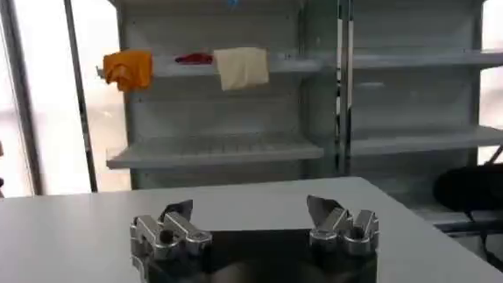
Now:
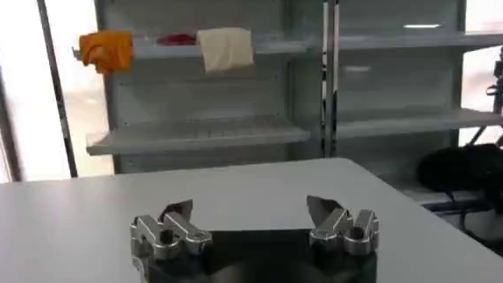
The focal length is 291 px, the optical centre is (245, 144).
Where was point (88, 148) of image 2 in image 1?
[108, 162]
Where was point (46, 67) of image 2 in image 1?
[71, 83]
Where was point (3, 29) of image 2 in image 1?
[34, 49]
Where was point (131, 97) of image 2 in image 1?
[149, 113]
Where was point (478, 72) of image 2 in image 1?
[496, 89]
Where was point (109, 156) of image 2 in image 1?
[127, 170]
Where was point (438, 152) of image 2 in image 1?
[455, 171]
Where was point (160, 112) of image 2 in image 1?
[177, 128]
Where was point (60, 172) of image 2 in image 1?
[81, 185]
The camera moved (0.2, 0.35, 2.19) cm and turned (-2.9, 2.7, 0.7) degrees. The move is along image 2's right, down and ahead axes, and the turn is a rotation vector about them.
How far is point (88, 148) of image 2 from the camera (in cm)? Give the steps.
In image 1: (108, 162)
Lens distortion: small
Corrected for the turn = (108, 162) rotated by (2.9, -2.7, -0.7) degrees = (91, 149)
Parallax in x = 91 - 88 = 3 px, too small to triangulate
Estimated depth ~ 114.2 cm
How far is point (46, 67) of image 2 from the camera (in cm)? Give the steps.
In image 1: (71, 83)
Lens distortion: small
Corrected for the turn = (71, 83) rotated by (2.9, -2.7, -0.7) degrees = (49, 68)
Parallax in x = 49 - 46 = 3 px, too small to triangulate
Estimated depth ~ 162.1 cm
